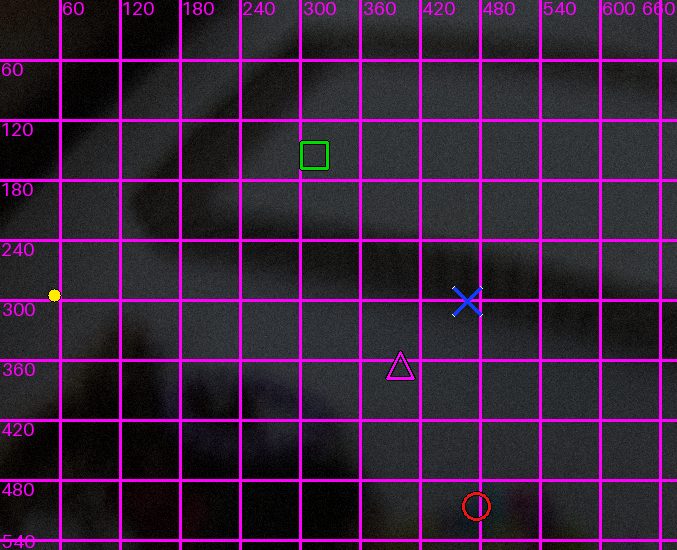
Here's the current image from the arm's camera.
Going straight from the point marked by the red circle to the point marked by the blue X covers 4 inches.
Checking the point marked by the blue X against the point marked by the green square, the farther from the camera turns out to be the point marked by the green square.
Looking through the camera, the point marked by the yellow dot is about 14 inches away.
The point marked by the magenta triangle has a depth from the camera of 10 inches.
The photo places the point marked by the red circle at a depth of 8 inches.
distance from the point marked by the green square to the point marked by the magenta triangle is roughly 7 inches
